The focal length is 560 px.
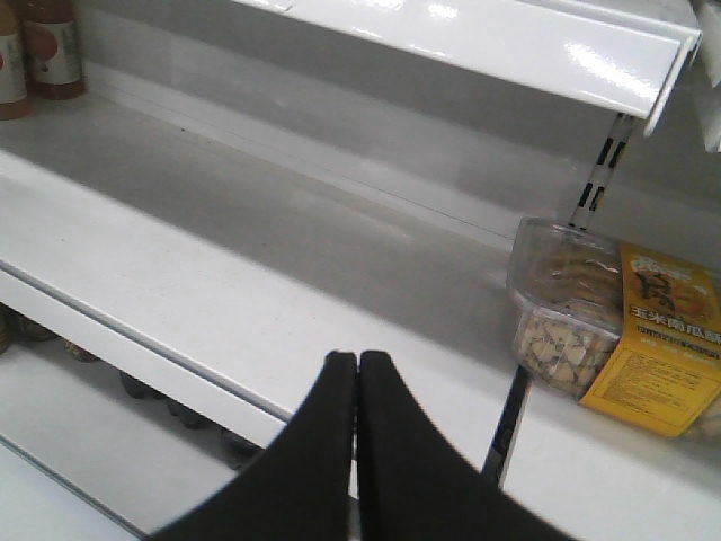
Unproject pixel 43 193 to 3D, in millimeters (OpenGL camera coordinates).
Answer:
(-341, 65, -602)

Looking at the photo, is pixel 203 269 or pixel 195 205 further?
pixel 195 205

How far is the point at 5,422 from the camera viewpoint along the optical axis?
740 mm

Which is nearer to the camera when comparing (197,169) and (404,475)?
(404,475)

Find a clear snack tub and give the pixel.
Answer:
(586,327)

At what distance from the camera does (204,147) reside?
761mm

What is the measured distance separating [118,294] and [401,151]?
34.7 cm

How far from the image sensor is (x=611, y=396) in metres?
0.430

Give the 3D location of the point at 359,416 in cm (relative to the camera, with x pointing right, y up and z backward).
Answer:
(0.0, -2.8, -9.7)

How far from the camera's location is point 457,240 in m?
0.655

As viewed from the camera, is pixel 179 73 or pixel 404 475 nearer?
pixel 404 475

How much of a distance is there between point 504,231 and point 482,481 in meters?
0.592

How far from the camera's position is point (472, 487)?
7.0 cm

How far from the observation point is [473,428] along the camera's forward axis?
0.422 metres

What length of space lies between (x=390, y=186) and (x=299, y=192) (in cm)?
11.4

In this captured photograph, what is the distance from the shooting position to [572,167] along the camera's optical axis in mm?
578

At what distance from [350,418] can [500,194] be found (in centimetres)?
56.6

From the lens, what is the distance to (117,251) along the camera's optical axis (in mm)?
535
